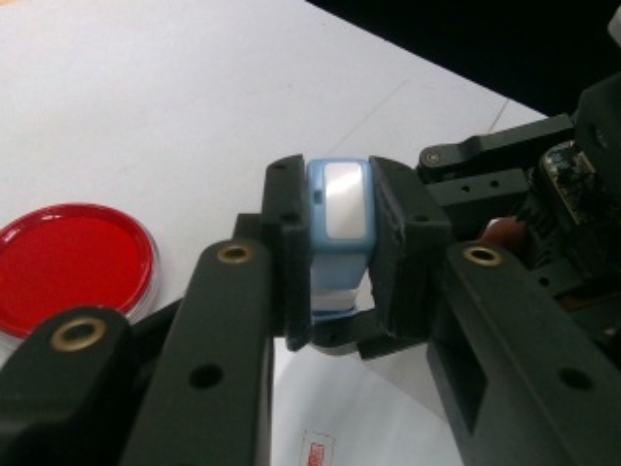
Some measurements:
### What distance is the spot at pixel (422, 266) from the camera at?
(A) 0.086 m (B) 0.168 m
(A)

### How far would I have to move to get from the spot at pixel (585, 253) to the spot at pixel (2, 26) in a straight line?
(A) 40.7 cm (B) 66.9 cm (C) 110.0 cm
(A)

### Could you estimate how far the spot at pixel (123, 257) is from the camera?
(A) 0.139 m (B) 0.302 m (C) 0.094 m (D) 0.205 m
(D)

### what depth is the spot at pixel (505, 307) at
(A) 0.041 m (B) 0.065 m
(B)

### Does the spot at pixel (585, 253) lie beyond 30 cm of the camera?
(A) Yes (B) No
(B)

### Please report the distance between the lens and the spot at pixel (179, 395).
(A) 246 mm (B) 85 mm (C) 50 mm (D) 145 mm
(C)

